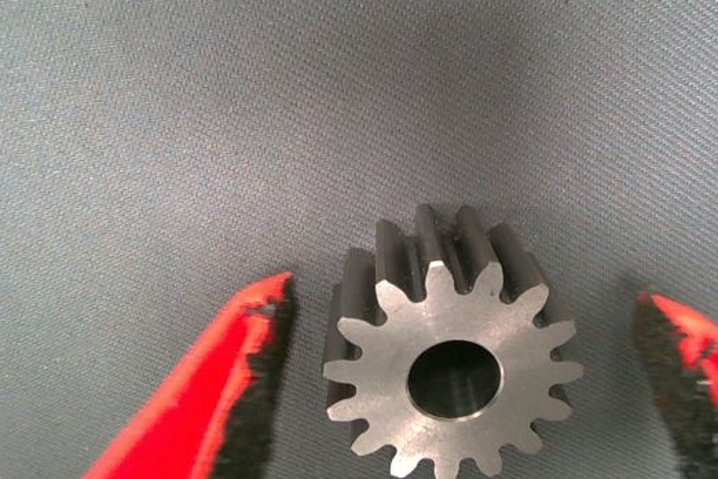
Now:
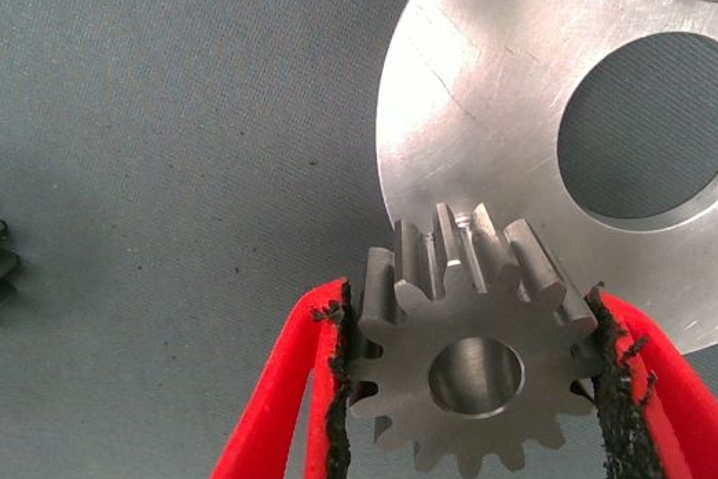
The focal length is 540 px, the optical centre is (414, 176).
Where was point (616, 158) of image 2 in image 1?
out of view
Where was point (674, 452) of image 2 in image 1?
on the gripper
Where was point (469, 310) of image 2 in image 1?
moved
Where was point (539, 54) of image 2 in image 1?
out of view
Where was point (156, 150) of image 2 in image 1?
out of view
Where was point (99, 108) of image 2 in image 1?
out of view
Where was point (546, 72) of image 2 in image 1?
out of view
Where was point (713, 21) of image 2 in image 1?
out of view
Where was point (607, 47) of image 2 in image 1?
out of view
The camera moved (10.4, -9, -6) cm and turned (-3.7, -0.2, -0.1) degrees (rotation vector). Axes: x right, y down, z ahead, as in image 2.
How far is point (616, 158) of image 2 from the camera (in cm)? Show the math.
Match in image 1: out of view, so can't triangulate
Depth by eye: about 13.9 cm
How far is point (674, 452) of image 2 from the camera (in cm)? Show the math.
Match in image 1: it moves with the camera, so can't triangulate
Depth by eye: about 6.6 cm
